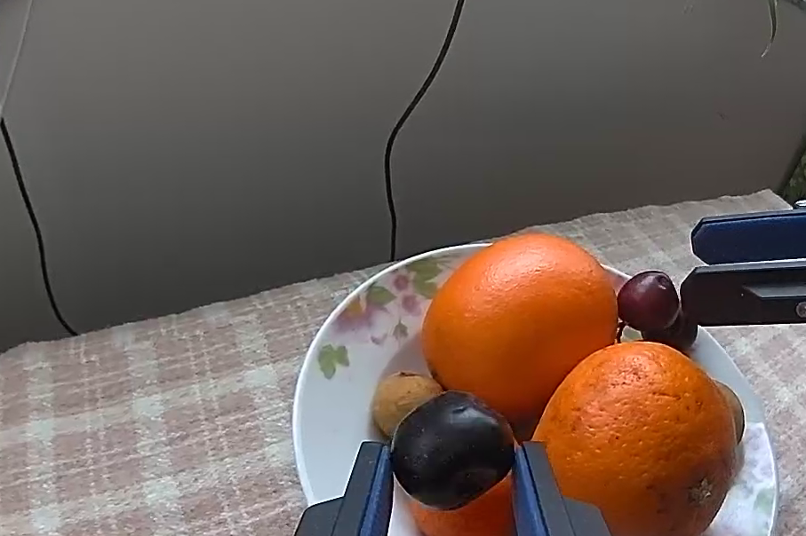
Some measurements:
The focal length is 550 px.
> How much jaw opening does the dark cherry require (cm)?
The dark cherry is roughly 2.6 centimeters across.
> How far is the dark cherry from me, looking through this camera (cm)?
Relative to the camera, the dark cherry sits at a depth of 11.3 centimeters.
